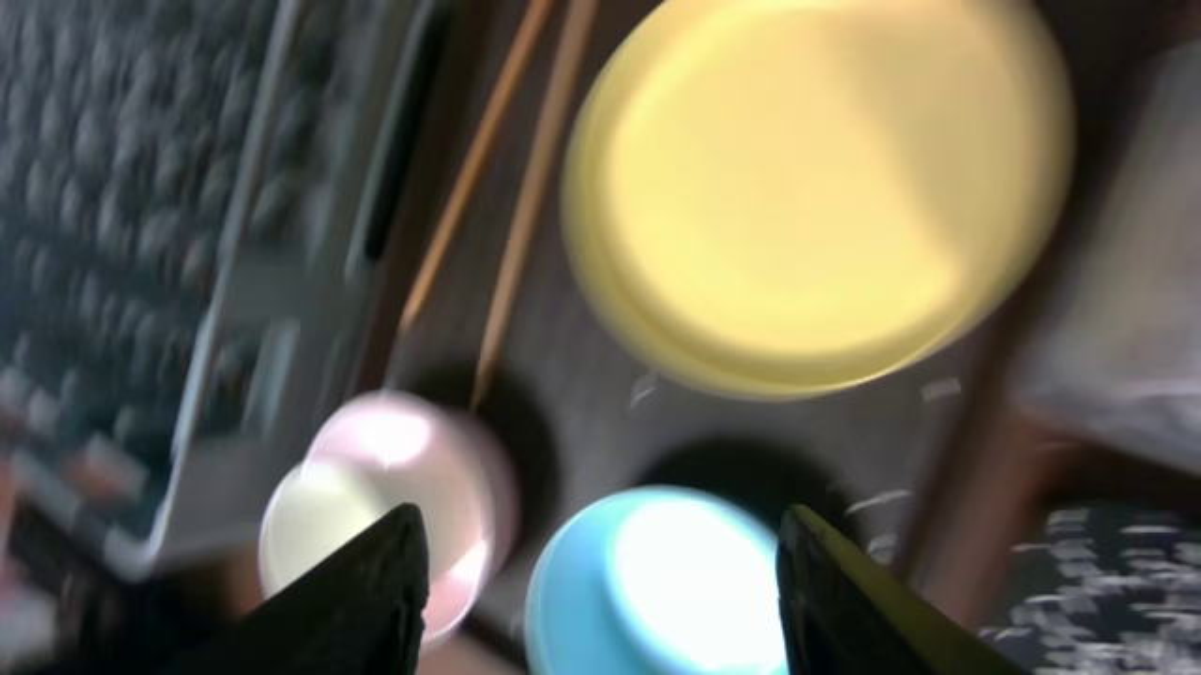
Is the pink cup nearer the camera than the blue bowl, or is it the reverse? The blue bowl
